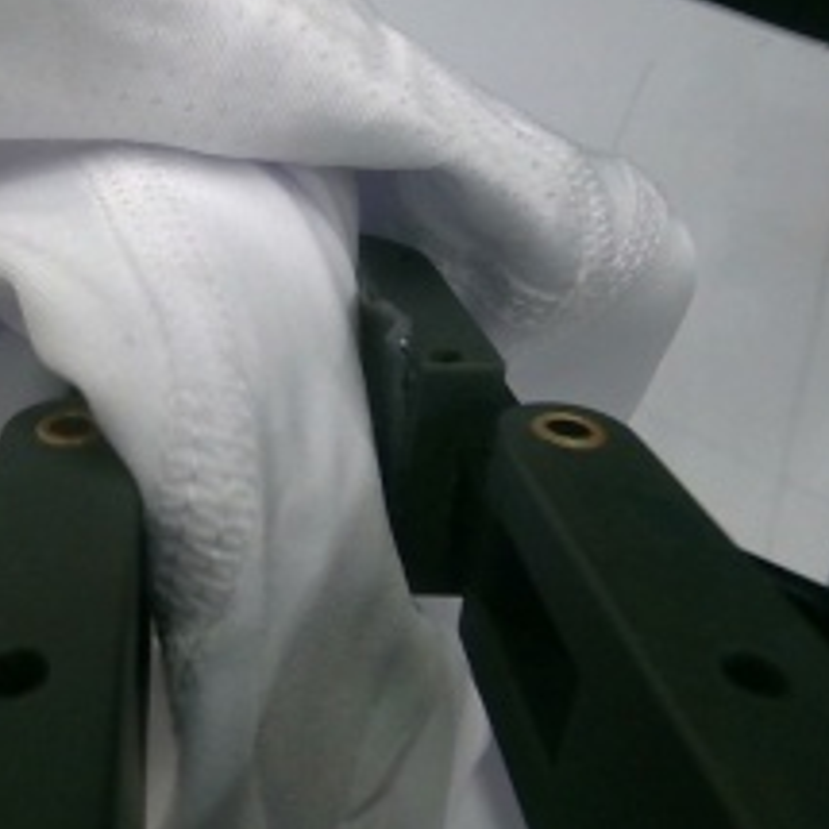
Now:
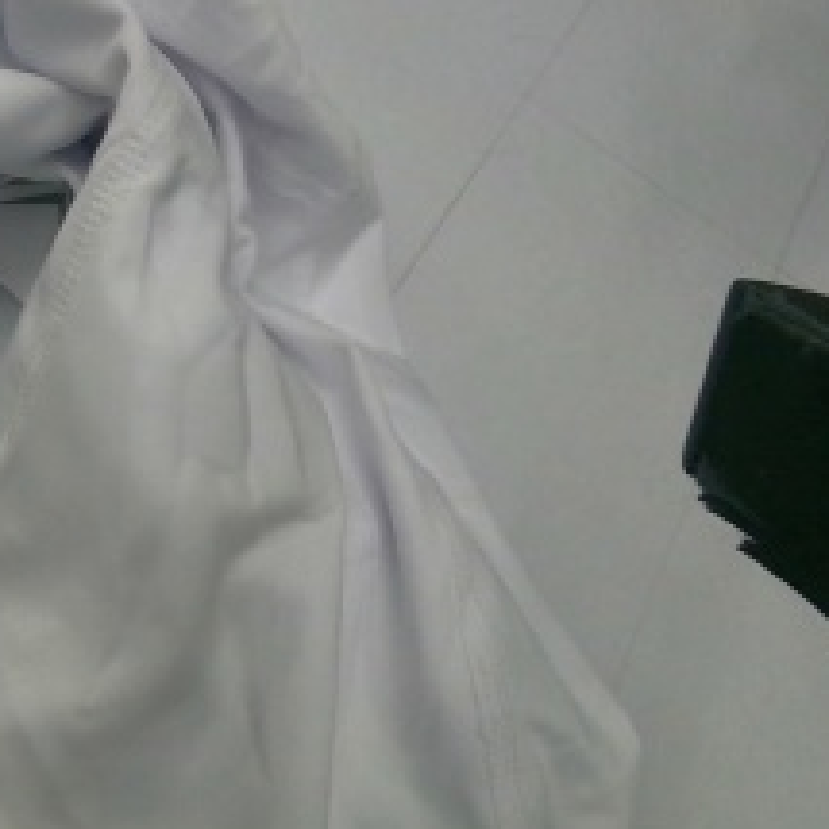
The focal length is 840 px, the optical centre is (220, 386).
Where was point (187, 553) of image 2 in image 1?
out of view
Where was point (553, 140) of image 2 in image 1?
hidden
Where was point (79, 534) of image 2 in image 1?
out of view
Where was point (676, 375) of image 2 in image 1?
hidden
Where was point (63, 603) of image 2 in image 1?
out of view
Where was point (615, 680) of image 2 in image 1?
out of view
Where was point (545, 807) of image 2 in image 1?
out of view
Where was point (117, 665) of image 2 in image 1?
out of view
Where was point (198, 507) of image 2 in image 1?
out of view
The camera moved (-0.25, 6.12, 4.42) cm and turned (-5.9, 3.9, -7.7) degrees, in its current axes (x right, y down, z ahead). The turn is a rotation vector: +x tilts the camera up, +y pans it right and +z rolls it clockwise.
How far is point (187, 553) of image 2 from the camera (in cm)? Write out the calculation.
In image 1: out of view, so can't triangulate
Depth ≈ 12.5 cm
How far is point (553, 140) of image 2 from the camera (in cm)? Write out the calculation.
In image 1: hidden, so can't triangulate
Depth ≈ 25.3 cm
